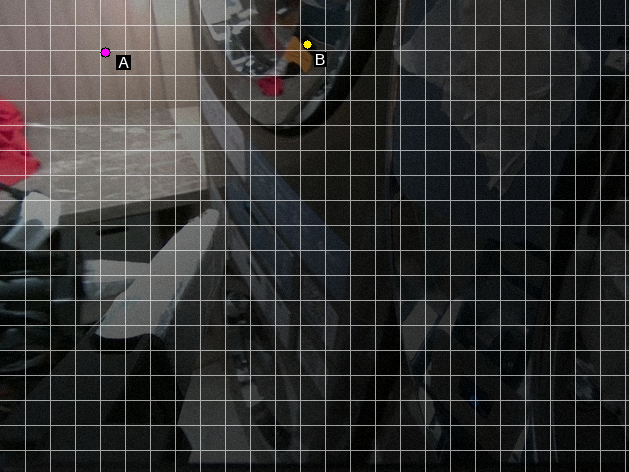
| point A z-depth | 1309 mm. |
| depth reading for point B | 445 mm. |
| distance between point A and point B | 1108 mm. |
